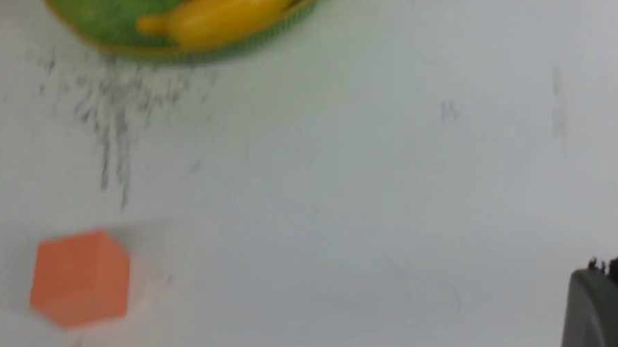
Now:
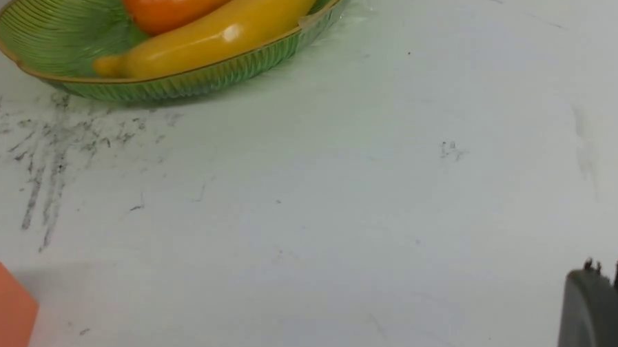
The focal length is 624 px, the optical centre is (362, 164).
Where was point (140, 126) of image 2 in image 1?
[184, 85]
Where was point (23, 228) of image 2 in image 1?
[102, 188]
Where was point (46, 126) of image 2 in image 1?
[101, 84]
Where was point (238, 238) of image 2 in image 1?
[283, 196]
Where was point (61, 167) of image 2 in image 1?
[124, 127]
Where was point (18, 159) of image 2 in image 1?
[84, 118]
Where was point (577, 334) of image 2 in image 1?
on the gripper
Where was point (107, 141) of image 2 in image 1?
[158, 100]
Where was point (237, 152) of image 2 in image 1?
[273, 113]
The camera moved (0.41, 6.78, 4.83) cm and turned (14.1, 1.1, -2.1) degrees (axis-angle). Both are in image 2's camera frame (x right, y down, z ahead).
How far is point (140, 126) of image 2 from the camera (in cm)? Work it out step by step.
Same point in image 1: (184, 85)
Lens distortion: small
Without the rotation = (184, 85) rotated by (-14.1, -1.1, 2.1) degrees = (171, 233)
Shift in y = 233 - 126 = 107 px
Pixels from centre = 233 - 164 = 69 px
Depth = (focal length × move down - pixels from centre × move ahead) / shift = (624 × 6.78 - 69 × 4.83) / 107 = (4230.72 - 333.27) / 107 = 3897.45 / 107 = 36.4 cm
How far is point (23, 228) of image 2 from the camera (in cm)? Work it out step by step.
Same point in image 1: (102, 188)
Lens distortion: small
Without the rotation = (102, 188) rotated by (-14.1, -1.1, 2.1) degrees = (74, 337)
Shift in y = 337 - 228 = 109 px
Pixels from centre = 337 - 164 = 173 px
Depth = (focal length × move down - pixels from centre × move ahead) / shift = (624 × 6.78 - 173 × 4.83) / 109 = (4230.72 - 835.59) / 109 = 3395.13 / 109 = 31.1 cm
